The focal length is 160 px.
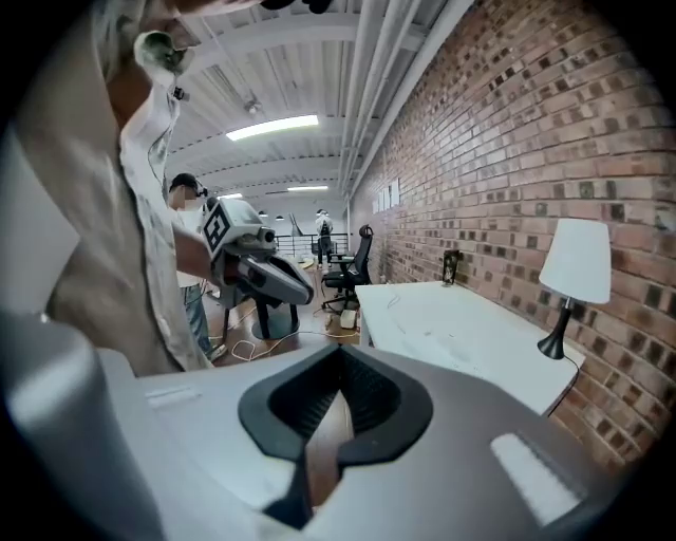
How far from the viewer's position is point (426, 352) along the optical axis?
13.35 inches

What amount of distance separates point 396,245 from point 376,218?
3.019ft

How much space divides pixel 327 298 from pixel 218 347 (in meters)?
1.60

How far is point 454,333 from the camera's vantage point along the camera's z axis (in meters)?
0.39

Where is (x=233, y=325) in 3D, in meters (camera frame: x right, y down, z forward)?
(-1.270, 0.698, 1.649)

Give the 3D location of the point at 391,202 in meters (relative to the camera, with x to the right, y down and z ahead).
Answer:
(0.605, -0.772, 1.755)

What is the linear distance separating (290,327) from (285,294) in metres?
1.69

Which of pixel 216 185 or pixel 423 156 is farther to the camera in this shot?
pixel 216 185

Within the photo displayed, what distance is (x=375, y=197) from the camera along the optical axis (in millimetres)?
2437

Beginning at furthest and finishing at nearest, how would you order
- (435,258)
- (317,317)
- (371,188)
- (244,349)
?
(371,188) → (317,317) → (244,349) → (435,258)

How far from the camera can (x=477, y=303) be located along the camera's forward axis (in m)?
0.54

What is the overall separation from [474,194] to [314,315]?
193.2 cm

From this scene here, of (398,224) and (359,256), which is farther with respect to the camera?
(359,256)

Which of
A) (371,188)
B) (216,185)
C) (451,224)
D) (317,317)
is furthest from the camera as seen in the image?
(216,185)

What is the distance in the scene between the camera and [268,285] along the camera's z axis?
7.19 inches

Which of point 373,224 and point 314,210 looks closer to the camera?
point 373,224

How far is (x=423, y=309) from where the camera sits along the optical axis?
0.55 metres

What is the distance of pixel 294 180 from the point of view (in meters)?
4.51

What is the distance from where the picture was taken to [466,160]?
0.60 meters

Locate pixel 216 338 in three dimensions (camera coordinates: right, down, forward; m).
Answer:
(-1.337, 0.765, 1.386)

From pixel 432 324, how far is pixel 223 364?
1.56 metres

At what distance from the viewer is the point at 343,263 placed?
71.64 inches

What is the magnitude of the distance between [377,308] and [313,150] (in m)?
3.89
